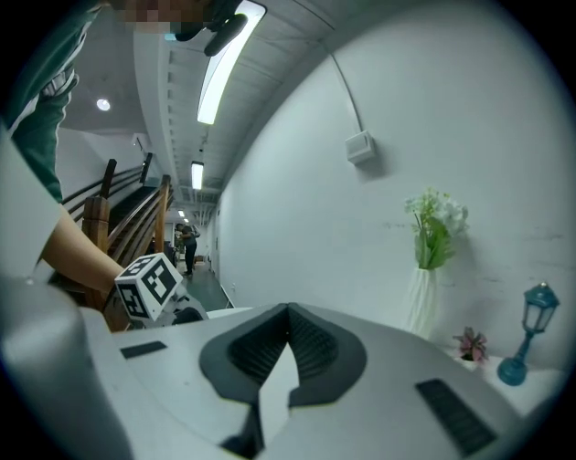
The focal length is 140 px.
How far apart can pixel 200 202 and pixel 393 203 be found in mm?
4305

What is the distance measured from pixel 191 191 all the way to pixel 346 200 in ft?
13.26

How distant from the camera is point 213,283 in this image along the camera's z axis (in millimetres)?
3061

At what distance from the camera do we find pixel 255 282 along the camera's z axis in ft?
3.65

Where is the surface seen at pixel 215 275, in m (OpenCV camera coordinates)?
(-2.163, 1.331, 3.708)

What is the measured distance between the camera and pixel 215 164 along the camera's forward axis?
2534 millimetres

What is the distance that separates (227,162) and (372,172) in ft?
9.39

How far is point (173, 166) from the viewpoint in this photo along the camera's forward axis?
213.8 centimetres

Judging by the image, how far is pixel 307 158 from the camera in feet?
2.13

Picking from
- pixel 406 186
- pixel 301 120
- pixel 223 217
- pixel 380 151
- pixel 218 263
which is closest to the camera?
pixel 406 186

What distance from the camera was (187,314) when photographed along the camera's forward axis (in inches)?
7.97

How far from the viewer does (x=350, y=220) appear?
44.6cm

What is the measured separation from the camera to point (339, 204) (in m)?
0.49

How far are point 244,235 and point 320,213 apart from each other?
1.04 metres

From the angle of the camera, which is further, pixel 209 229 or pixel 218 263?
pixel 209 229

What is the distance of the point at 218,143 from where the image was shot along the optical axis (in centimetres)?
193.2

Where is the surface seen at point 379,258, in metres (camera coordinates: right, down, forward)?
(0.269, 0.083, 0.353)

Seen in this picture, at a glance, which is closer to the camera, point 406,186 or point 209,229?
point 406,186

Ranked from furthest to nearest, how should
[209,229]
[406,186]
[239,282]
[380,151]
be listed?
1. [209,229]
2. [239,282]
3. [380,151]
4. [406,186]

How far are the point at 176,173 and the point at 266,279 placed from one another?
10.561 feet

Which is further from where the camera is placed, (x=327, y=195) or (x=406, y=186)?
(x=327, y=195)

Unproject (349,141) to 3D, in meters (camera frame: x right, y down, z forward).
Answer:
(0.211, -0.310, 0.407)

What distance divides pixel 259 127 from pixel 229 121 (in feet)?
1.87
